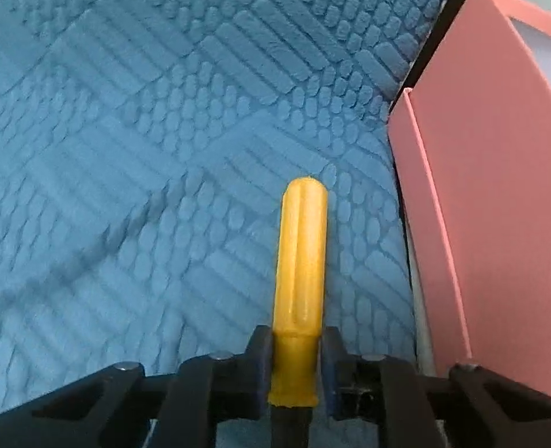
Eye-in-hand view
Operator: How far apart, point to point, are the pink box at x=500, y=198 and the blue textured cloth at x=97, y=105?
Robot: ~23 centimetres
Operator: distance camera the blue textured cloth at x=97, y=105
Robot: ~25 centimetres
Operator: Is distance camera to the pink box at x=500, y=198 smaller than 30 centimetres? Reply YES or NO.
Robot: YES
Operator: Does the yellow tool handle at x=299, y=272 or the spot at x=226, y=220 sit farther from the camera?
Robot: the spot at x=226, y=220
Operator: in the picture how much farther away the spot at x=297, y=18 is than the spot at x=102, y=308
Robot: ~6 centimetres
